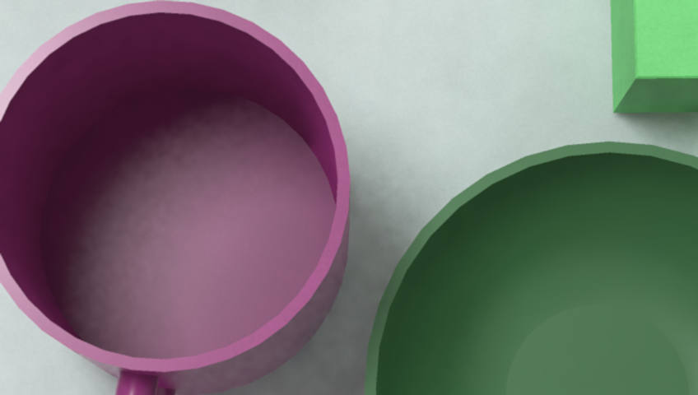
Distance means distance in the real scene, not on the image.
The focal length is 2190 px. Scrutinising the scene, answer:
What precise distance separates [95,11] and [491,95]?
11.7 cm

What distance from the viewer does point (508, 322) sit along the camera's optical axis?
2.030 feet

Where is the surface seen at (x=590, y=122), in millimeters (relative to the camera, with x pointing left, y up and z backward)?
(-70, 22, -632)

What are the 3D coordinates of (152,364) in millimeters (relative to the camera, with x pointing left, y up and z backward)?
(47, -40, -522)

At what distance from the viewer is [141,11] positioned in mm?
535

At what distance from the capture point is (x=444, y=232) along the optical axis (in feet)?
1.937

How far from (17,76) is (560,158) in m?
0.149

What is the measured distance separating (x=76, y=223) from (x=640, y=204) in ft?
0.523

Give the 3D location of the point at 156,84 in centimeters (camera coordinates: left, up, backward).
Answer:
(5.4, 3.2, -61.8)

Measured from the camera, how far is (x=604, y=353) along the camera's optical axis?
24.33 inches

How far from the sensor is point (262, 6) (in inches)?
25.06

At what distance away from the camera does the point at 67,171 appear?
0.625m

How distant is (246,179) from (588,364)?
110mm

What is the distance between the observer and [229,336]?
2.029 ft

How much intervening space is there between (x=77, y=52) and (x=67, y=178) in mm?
83

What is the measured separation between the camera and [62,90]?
57.0 cm

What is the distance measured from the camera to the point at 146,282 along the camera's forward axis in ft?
2.036

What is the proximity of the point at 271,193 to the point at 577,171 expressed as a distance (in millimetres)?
89
